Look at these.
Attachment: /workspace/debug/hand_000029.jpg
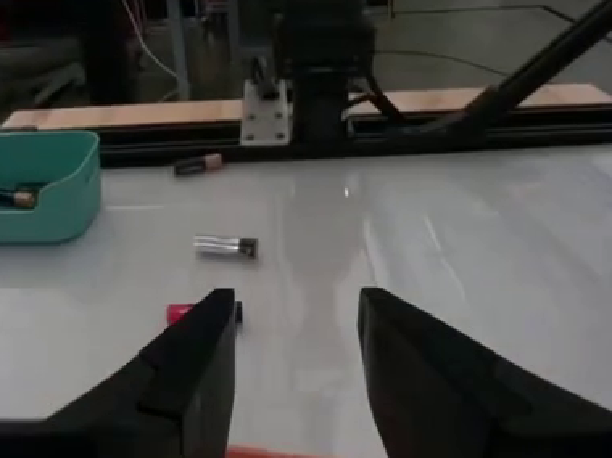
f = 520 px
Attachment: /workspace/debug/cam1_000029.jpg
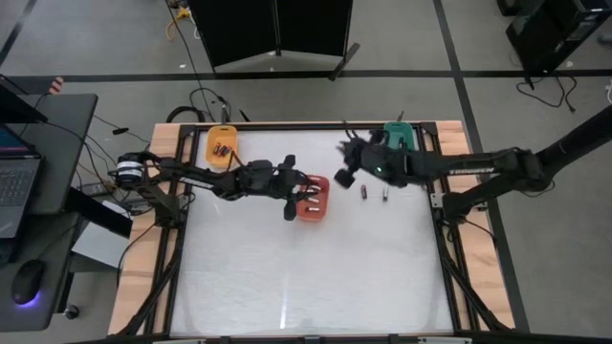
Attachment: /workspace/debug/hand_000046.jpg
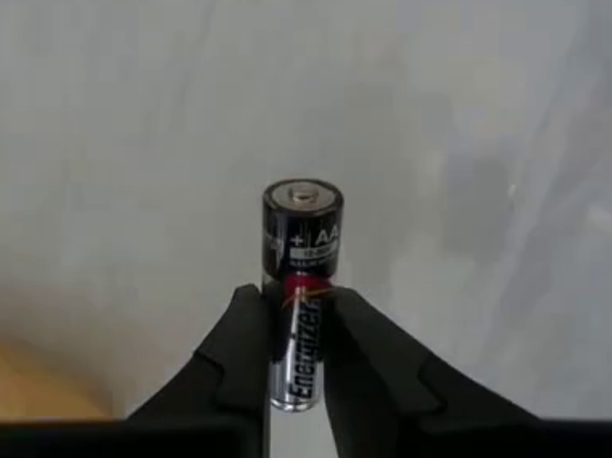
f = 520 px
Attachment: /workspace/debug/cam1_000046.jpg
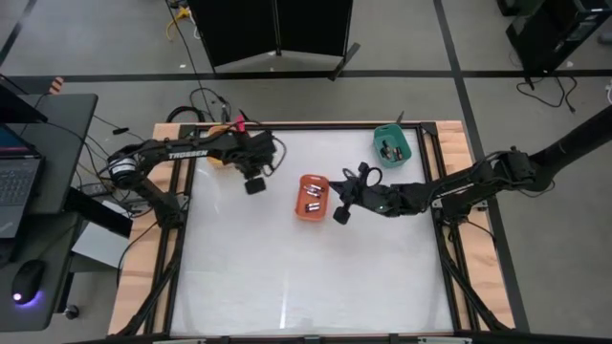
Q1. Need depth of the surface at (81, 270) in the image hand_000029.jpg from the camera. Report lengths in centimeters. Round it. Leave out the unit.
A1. 38

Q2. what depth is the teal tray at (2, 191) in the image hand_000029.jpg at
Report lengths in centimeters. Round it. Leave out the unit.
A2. 46

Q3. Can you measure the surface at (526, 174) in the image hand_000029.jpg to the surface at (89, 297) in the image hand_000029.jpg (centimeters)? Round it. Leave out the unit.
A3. 39

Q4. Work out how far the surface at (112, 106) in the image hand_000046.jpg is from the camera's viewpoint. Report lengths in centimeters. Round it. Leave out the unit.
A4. 18

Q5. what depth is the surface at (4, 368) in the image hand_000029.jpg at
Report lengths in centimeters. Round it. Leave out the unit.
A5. 30

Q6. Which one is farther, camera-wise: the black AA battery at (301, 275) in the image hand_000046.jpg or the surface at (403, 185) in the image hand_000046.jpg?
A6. surface at (403, 185) in the image hand_000046.jpg

